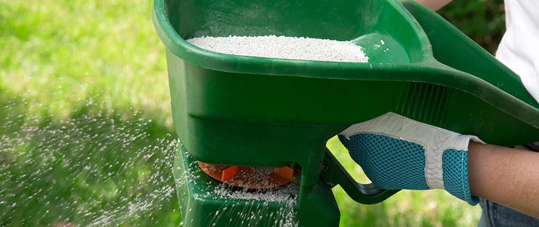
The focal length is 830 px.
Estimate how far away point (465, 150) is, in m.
1.011
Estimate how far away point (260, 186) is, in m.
1.075
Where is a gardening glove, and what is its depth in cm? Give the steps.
Location: (410, 155)
Endpoints: (339, 135), (467, 171)
Size in the image = √((467 - 339)² + (171 - 135)²) = 133 px
True size ≈ 16.6 cm
Distance from the camera = focal length · true size / size in the image = 830 · 16.6 / 133 = 103.6 cm
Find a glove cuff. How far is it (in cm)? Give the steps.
Location: (457, 175)
Endpoints: (449, 149), (470, 204)
Size in the image = √((470 - 449)² + (204 - 149)²) = 59 px
True size ≈ 7.2 cm
Distance from the camera = focal length · true size / size in the image = 830 · 7.2 / 59 = 101.3 cm
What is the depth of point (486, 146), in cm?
104.4
